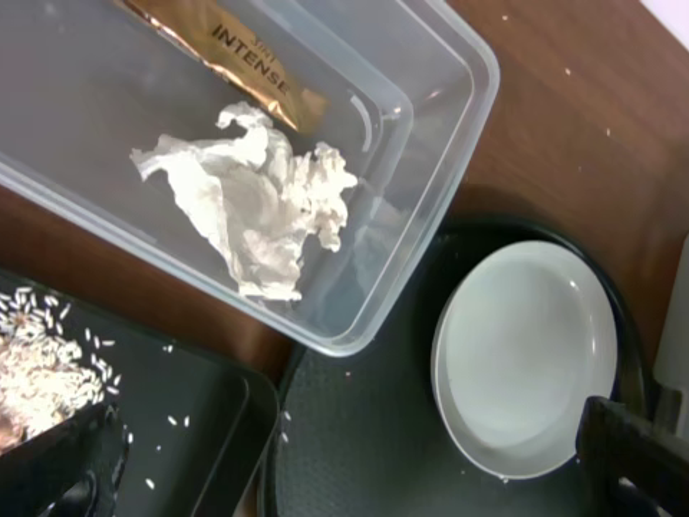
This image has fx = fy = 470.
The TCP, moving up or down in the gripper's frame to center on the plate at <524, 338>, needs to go 0.157 m down.
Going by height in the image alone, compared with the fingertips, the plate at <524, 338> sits higher.
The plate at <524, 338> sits 0.327 m from the gripper's fingertips.
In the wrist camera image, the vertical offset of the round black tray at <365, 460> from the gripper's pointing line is 0.201 m down.
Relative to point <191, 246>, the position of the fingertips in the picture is lower.
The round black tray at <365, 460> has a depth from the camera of 0.331 m.
